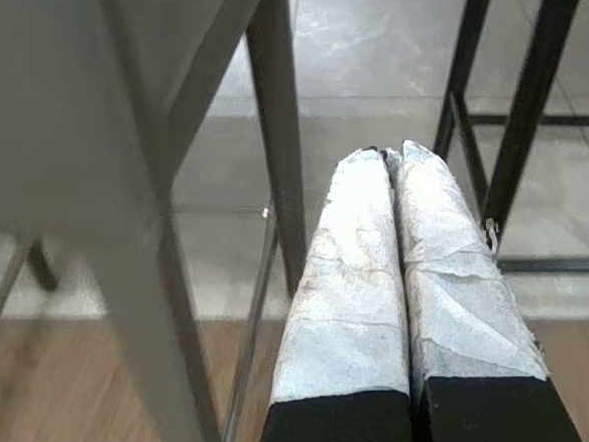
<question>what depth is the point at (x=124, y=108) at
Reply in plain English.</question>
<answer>The scene depth at the point at (x=124, y=108) is 28.2 centimeters.</answer>
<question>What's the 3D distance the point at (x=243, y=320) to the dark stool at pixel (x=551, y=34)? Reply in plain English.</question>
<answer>The estimated distance from the dark stool at pixel (x=551, y=34) to the point at (x=243, y=320) is 58.1 centimeters.</answer>
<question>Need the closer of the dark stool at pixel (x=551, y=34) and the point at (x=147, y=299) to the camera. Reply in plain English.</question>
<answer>Between the dark stool at pixel (x=551, y=34) and the point at (x=147, y=299), the lens is nearest to the point at (x=147, y=299).</answer>
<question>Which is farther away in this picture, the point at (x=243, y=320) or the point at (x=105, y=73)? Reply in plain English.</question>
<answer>From the camera's viewpoint, the farther of the point at (x=243, y=320) and the point at (x=105, y=73) is the point at (x=243, y=320).</answer>
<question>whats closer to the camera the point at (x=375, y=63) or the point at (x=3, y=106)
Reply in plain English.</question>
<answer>Of the point at (x=375, y=63) and the point at (x=3, y=106), the lower depth value goes to the point at (x=3, y=106).</answer>
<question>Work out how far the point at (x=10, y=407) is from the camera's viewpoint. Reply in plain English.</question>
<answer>The distance between the camera and the point at (x=10, y=407) comes out to 89.8 centimeters.</answer>
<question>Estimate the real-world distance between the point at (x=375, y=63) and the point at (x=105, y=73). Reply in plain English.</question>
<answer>The vector from the point at (x=375, y=63) to the point at (x=105, y=73) has a length of 132.8 centimeters.</answer>
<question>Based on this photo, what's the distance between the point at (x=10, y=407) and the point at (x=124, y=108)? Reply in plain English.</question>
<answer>The real-world distance between the point at (x=10, y=407) and the point at (x=124, y=108) is approximately 75.0 centimeters.</answer>
